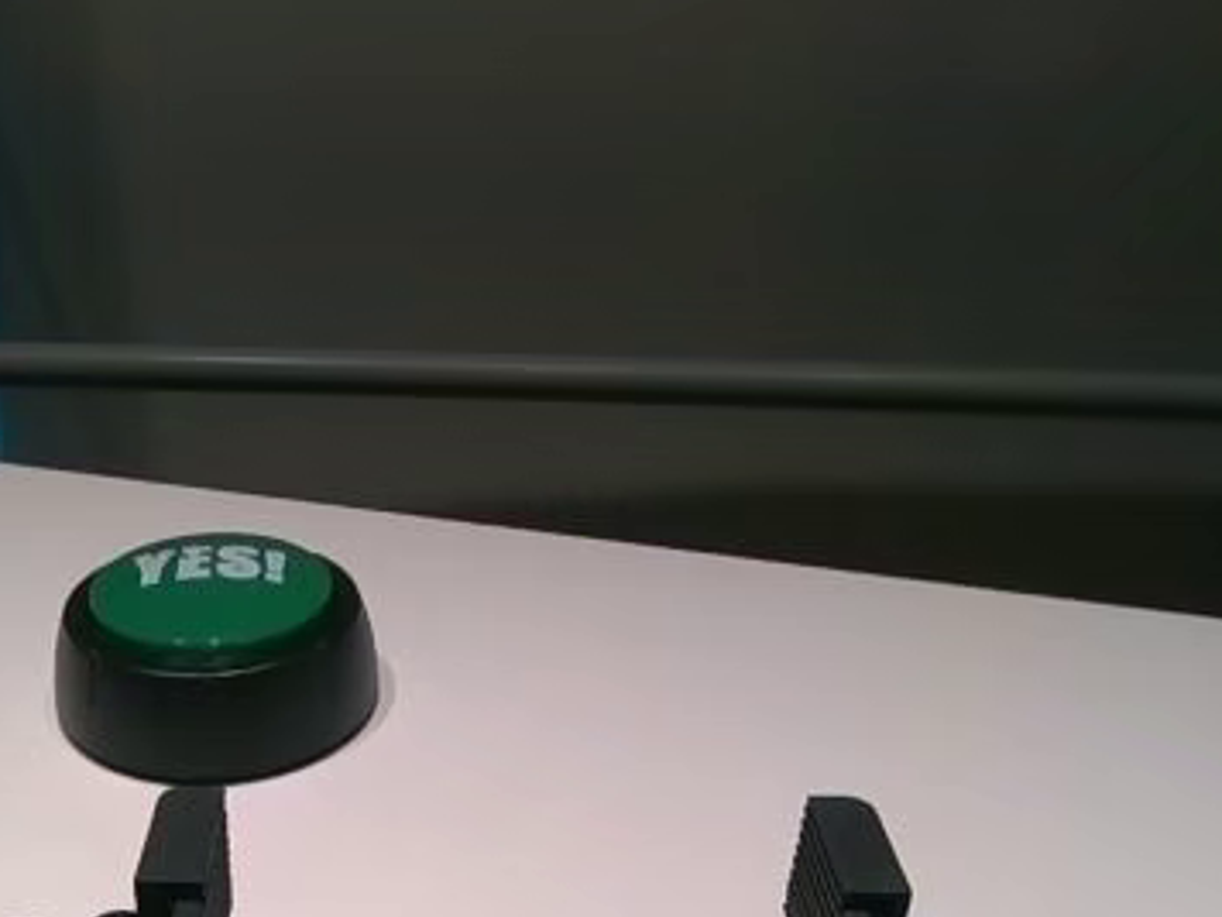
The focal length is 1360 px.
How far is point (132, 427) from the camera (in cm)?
87.6
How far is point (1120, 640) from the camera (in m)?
0.387
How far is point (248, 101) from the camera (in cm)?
72.2
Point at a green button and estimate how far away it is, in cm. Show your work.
Position in the image: (217, 661)
Edges: (56, 659), (375, 659)
Size in pixels = 375 - 56 = 319 px
Physical size ≈ 8.1 cm
Distance from the camera = focal length * physical size / size in pixels = 1360 * 8.1 / 319 = 34.5 cm
